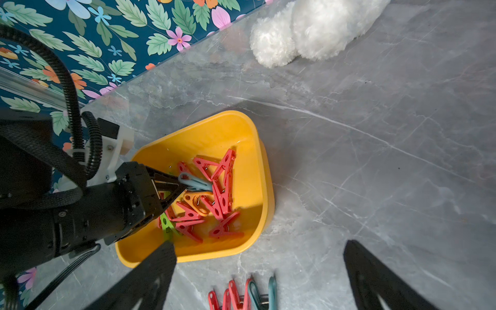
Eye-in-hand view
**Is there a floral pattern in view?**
Yes, there is a floral pattern in the top left corner.

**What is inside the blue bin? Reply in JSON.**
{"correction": "The bin is yellow, not blue.", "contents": "clothespins"}

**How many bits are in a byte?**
Eight bits

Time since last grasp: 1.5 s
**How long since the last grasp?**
1.5 seconds

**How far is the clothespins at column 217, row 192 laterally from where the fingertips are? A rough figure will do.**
Left: 60mm.

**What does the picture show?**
A black robotic arm reaches into a yellow bin of colorful clothespins on a grey marbled surface, with more clothespins and something white and fluffy nearby.

